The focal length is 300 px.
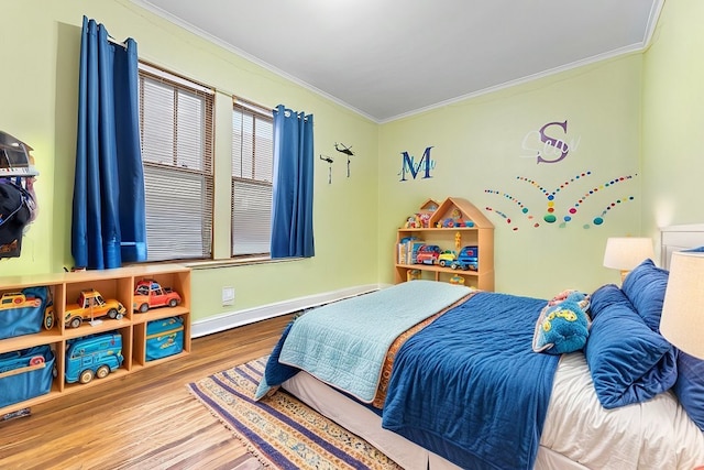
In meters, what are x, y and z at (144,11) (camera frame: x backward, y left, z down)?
(-2.37, 1.62, -1.75)

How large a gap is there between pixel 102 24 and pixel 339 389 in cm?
290

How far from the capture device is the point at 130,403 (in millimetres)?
1738

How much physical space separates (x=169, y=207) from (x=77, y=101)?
3.02ft

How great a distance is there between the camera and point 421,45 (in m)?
2.78

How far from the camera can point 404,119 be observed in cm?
438

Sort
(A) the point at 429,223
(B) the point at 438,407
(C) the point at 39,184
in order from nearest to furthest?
(B) the point at 438,407 < (C) the point at 39,184 < (A) the point at 429,223

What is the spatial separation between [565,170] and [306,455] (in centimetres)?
344

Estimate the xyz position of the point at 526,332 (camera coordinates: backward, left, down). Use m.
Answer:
(-1.54, -0.89, 0.50)

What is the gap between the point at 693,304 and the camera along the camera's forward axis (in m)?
0.66

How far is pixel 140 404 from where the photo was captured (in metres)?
1.73

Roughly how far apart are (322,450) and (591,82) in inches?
152

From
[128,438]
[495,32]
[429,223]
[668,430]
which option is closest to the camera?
[668,430]

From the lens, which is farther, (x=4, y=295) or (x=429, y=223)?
(x=429, y=223)

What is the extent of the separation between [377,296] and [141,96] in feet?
8.11

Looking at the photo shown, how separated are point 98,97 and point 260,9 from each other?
4.43ft

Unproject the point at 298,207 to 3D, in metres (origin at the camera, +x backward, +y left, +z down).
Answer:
(-3.42, 0.60, -0.31)

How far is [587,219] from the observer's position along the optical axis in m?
3.03

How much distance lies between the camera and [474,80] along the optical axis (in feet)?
11.2

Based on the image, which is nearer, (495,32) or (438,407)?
(438,407)

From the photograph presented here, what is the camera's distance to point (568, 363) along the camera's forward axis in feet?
3.99

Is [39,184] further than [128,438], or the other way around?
[39,184]

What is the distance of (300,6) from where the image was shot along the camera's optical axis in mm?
2312
